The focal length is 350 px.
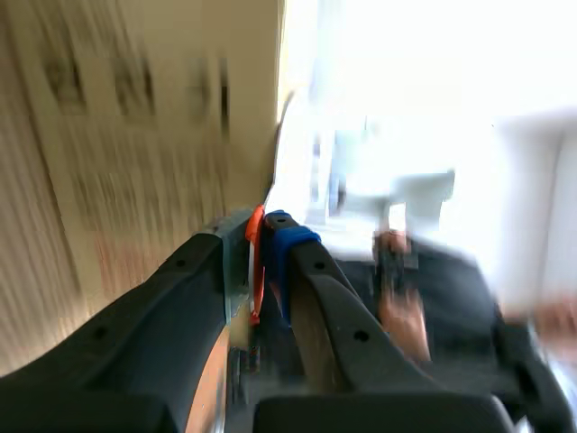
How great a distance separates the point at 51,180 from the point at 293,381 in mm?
773

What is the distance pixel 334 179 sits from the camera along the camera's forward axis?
281.8 centimetres

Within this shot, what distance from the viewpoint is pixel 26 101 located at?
0.459ft

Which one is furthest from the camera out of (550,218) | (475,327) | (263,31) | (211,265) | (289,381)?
(550,218)

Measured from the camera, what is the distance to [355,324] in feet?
0.22

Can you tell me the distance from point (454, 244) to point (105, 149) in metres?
2.80

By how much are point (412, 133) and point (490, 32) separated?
1068mm

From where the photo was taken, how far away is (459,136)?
2.64 metres

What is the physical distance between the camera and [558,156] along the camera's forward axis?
2.57 metres

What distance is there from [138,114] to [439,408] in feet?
0.45

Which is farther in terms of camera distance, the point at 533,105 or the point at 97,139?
the point at 533,105

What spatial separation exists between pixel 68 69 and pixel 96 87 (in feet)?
0.04

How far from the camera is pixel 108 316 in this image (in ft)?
0.21

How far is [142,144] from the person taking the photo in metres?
0.14

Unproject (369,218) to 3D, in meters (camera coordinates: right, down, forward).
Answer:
(0.602, 0.034, 2.831)

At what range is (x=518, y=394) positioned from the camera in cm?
76.2

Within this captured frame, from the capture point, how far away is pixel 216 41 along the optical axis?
0.384ft

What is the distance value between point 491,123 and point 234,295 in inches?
114.33

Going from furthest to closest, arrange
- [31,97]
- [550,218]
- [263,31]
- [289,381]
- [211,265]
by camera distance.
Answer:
[550,218] > [289,381] > [31,97] > [263,31] > [211,265]

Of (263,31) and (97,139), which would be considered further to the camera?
(97,139)

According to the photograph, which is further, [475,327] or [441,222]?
[441,222]

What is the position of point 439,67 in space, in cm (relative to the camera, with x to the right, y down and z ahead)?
(82.1, -83.1, 197.3)

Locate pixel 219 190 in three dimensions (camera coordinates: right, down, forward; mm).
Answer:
(-31, -10, 146)
